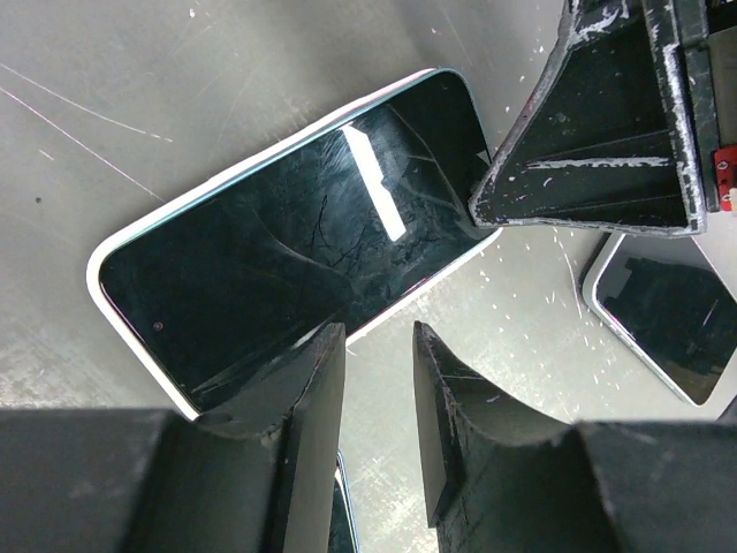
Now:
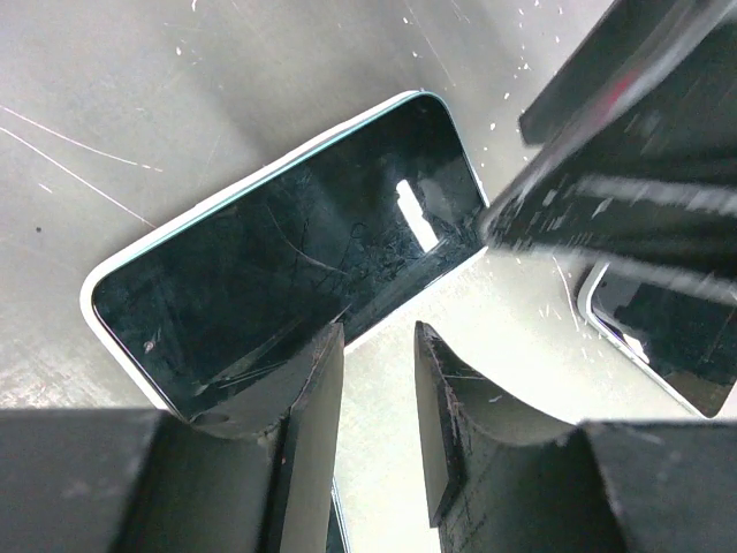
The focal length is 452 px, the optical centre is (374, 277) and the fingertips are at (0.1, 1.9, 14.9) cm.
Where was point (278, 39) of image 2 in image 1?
[295, 8]
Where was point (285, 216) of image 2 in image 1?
[303, 192]
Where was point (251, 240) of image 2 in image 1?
[267, 217]
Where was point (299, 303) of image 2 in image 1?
[315, 283]
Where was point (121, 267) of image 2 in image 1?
[131, 242]
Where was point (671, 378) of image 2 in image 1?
[665, 365]
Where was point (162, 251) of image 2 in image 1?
[175, 226]
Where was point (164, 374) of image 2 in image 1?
[173, 355]
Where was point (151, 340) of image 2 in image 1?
[161, 320]
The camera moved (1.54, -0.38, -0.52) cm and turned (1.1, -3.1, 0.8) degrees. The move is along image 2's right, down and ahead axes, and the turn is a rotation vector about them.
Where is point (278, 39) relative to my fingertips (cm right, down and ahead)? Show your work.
Same point in image 1: (295, 8)
Lens distortion: small
With the camera's turn undone = (295, 8) rotated by (-1.1, 3.1, -0.8) degrees = (317, 23)
Parallax in x = 317 - 278 = 39 px
Pixels from centre = 317 - 374 = -57 px
Depth = (focal length * move right - pixels from centre * move ahead) / parallax = (452 * 1.54 - (-57) * (-0.52)) / 39 = (696.08 - 29.64) / 39 = 666.44 / 39 = 17.1 cm
Right of the camera = (x - centre x) * depth / focal length = (278 - 374) * 17.1 / 452 = -3.6 cm
Down from the camera = (y - centre y) * depth / focal length = (39 - 277) * 17.1 / 452 = -9.0 cm
From the fingertips = (right, down, depth) - fingertips = (-3.6, -9.0, 17.1) - (0.1, 1.9, 14.9) = (-3.7, -10.9, 2.2) cm
Is that point where the fingertips would close? no
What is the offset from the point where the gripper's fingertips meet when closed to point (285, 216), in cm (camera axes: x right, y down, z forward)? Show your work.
Same point in image 1: (303, 192)
Lens distortion: small
With the camera's turn undone = (303, 192) rotated by (-1.1, 3.1, -0.8) degrees = (327, 202)
Parallax in x = 327 - 285 = 42 px
Pixels from centre = 327 - 374 = -47 px
Depth = (focal length * move right - pixels from centre * move ahead) / parallax = (452 * 1.54 - (-47) * (-0.52)) / 42 = (696.08 - 24.44) / 42 = 671.64 / 42 = 16.0 cm
Right of the camera = (x - centre x) * depth / focal length = (285 - 374) * 16.0 / 452 = -3.2 cm
Down from the camera = (y - centre y) * depth / focal length = (216 - 277) * 16.0 / 452 = -2.2 cm
From the fingertips = (right, down, depth) - fingertips = (-3.2, -2.2, 16.0) - (0.1, 1.9, 14.9) = (-3.3, -4.1, 1.1) cm
Is that point where the fingertips would close? no
